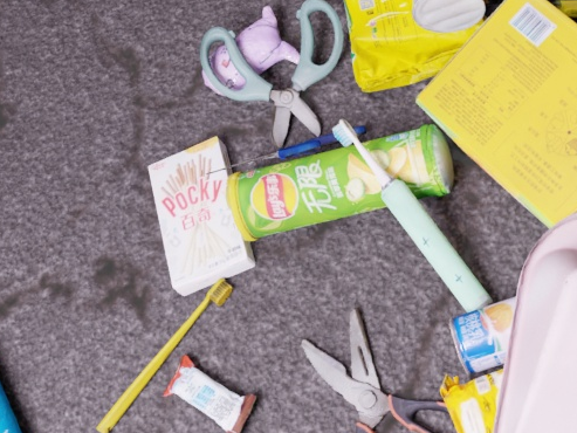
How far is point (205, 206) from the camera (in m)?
1.107
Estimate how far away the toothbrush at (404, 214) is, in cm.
99.7
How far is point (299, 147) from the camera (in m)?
1.076
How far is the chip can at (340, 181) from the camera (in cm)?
106.0
